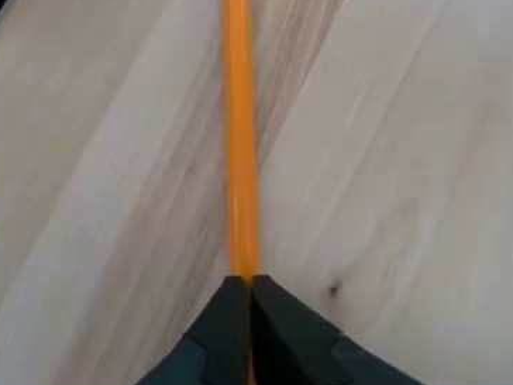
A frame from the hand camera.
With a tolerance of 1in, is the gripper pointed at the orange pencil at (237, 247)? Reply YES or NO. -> YES.
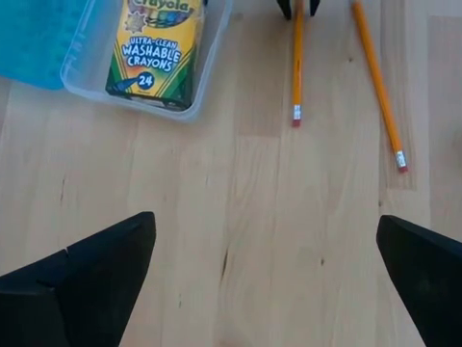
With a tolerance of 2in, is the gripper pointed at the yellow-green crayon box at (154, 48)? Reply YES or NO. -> NO.
